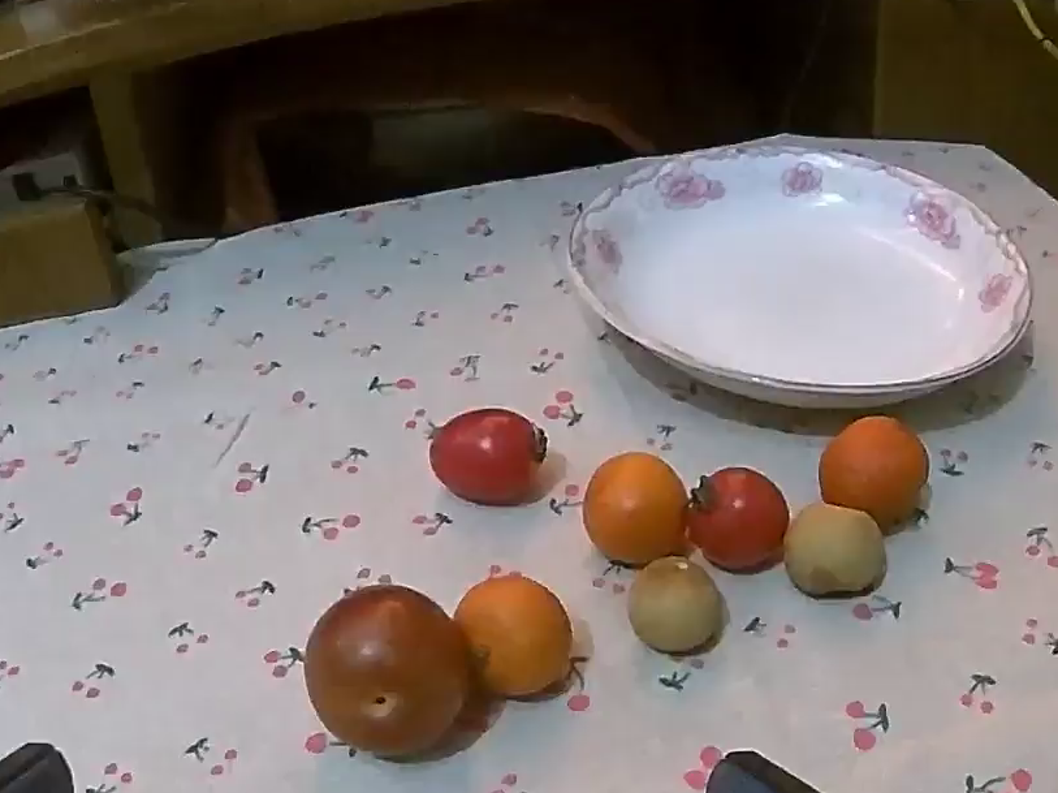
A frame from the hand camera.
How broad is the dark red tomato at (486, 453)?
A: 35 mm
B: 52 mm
A
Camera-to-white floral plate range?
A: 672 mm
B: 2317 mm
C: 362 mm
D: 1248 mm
C
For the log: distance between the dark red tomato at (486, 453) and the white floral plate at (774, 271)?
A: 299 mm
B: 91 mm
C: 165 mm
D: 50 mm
C
